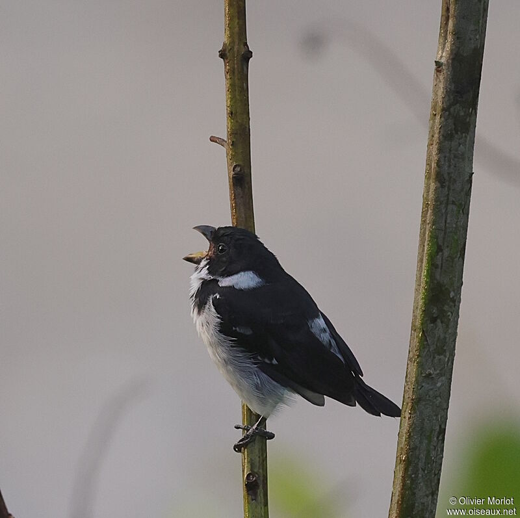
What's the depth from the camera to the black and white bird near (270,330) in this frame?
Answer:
40.5 centimeters.
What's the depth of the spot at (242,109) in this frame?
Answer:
33.4 centimeters.
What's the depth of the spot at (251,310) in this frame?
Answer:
40.8 centimeters.
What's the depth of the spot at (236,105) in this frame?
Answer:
33.4 centimeters.
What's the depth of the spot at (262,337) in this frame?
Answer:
40.6 centimeters.
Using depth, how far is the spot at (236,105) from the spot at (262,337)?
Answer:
10.6 centimeters.
